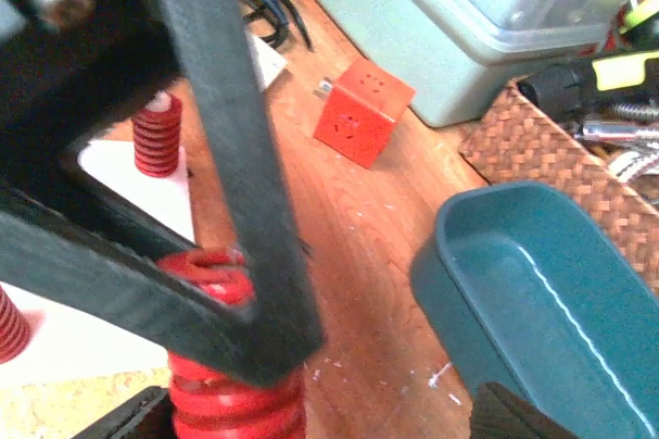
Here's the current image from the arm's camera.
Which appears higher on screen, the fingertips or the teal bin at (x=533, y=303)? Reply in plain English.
The teal bin at (x=533, y=303) is higher in the photo.
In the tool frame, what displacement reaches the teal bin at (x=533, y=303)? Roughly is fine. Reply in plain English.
It's 7in right, 5in down and 9in forward.
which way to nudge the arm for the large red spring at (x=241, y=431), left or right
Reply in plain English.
Left for the large red spring at (x=241, y=431).
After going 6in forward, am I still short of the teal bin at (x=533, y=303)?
Yes
